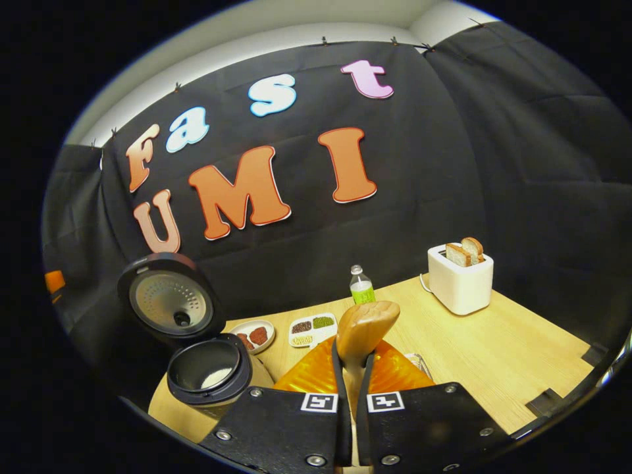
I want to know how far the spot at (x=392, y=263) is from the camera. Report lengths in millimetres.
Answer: about 777 mm
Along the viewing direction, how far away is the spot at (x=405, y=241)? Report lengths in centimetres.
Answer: about 76 cm
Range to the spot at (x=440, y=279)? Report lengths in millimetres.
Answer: about 512 mm
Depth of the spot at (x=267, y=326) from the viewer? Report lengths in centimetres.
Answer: about 68 cm
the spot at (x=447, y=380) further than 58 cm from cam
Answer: no
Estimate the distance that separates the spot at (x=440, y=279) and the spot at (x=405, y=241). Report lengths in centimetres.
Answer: about 27 cm
